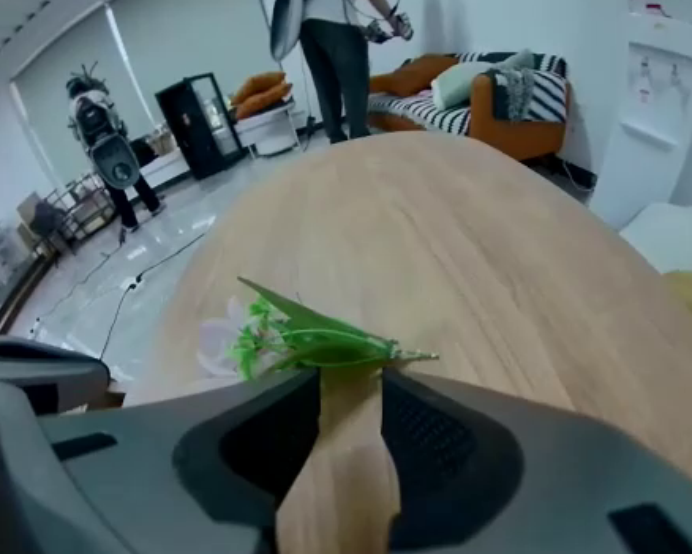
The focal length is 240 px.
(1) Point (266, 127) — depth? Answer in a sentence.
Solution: The estimated depth of point (266, 127) from the camera is 215.4cm.
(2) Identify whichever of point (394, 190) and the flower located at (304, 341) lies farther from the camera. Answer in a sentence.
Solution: As for point (394, 190) and the flower located at (304, 341), the farther away is point (394, 190).
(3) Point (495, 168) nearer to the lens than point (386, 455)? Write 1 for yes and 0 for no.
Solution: 0
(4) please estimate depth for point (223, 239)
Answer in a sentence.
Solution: Relative to the camera, point (223, 239) sits at a depth of 30.6cm.
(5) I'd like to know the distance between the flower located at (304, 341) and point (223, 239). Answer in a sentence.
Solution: The real-world distance between the flower located at (304, 341) and point (223, 239) is approximately 23.9cm.
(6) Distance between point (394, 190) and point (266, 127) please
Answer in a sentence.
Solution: The distance separating point (394, 190) and point (266, 127) is roughly 252.2cm.
